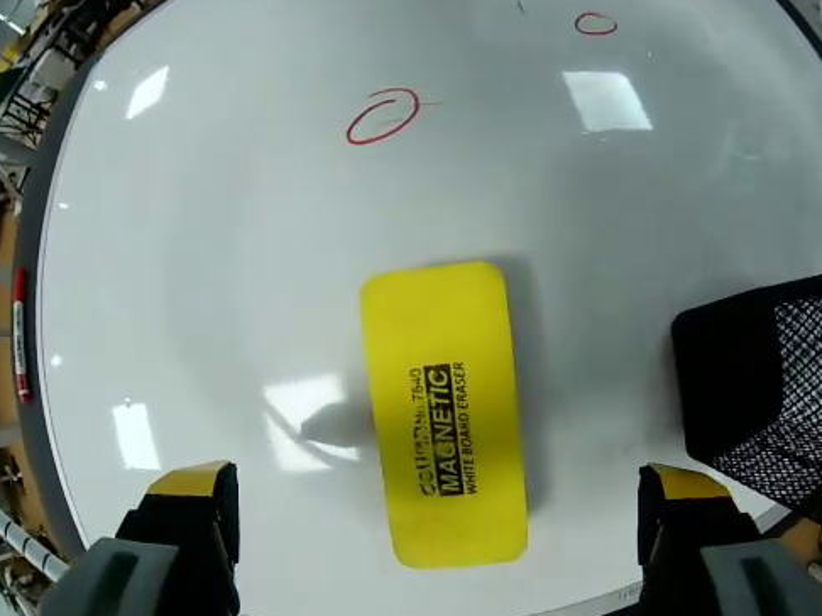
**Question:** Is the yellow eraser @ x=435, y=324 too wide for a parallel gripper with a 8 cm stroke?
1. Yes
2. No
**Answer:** 2. No

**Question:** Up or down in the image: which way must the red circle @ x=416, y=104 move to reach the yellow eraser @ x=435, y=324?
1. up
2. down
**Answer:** 2. down

